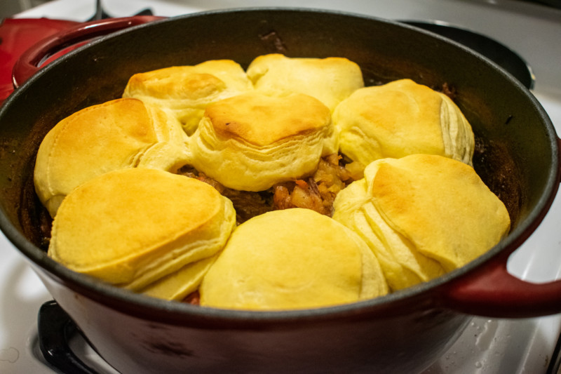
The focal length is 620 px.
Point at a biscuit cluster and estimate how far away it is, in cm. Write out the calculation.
Pixel: (255, 159)
Edge pixels: (34, 180), (497, 198)
Span in pixels = sqrt((497 - 34)**2 + (198 - 180)**2) = 463 px
True span ~ 22.5 cm
Distance = focal length * true span / span in pixels = 620 * 22.5 / 463 = 30.1 cm
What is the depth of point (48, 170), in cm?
31.5
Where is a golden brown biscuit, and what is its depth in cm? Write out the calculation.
Pixel: (140, 226)
Edge pixels: (52, 236), (234, 215)
Span in pixels = sqrt((234 - 52)**2 + (236 - 215)**2) = 183 px
True span ~ 8.0 cm
Distance = focal length * true span / span in pixels = 620 * 8.0 / 183 = 27.1 cm
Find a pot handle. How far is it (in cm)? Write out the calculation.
Pixel: (69, 41)
Edge pixels: (12, 70), (163, 17)
Span in pixels = sqrt((163 - 12)**2 + (70 - 17)**2) = 160 px
True span ~ 9.8 cm
Distance = focal length * true span / span in pixels = 620 * 9.8 / 160 = 38.0 cm
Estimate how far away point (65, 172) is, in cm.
31.3
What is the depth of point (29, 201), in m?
0.323
